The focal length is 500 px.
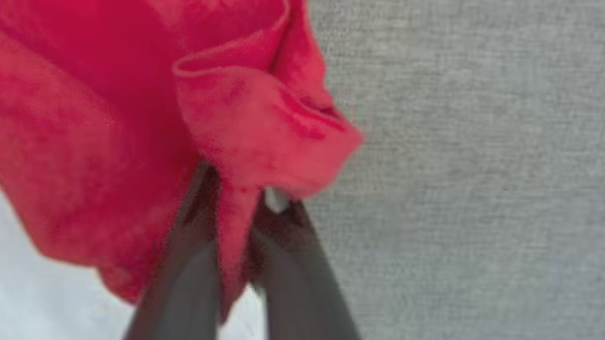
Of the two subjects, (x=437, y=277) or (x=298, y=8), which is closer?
(x=298, y=8)

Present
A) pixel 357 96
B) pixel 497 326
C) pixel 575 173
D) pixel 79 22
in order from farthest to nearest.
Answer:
pixel 497 326, pixel 575 173, pixel 357 96, pixel 79 22

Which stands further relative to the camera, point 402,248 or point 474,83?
point 402,248

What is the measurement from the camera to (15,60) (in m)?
0.101

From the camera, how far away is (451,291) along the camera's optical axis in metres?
0.168

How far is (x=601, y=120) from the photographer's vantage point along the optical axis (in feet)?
0.483

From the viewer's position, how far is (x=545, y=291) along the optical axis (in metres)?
0.175

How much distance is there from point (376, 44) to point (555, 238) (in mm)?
85

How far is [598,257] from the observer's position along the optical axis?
171mm

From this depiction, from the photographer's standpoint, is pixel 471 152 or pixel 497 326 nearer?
pixel 471 152

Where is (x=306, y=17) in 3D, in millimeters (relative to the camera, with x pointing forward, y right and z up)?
(107, 1, 33)

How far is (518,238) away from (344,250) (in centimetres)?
5.2

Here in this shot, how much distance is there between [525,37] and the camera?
5.16 inches

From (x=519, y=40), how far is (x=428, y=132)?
0.032m

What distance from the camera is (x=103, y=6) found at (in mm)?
104

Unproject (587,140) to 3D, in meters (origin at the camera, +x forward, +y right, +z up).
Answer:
(0.150, 0.077, 0.009)

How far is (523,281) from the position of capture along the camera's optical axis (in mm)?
171

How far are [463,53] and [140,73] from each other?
0.080 m

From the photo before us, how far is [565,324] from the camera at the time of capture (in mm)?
184

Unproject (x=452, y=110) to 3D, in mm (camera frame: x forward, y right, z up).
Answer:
(137, 38, 16)

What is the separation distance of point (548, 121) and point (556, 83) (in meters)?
0.011

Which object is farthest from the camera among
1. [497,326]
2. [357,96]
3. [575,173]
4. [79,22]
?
[497,326]

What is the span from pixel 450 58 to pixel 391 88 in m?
0.016
